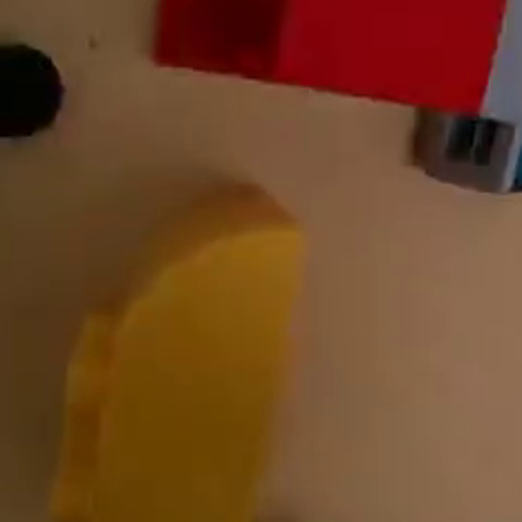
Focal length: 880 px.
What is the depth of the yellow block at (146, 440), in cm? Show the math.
Physical size ≈ 2.5 cm
Edge pixels: (64, 424), (266, 464)
Apparent size = sqrt((266 - 64)^2 + (464 - 424)^2) = 206 px
Depth = focal length * physical size / apparent size = 880 * 2.5 / 206 = 10.7 cm
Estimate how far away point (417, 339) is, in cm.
13.2
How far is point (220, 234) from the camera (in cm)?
10.1
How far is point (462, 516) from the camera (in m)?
0.140
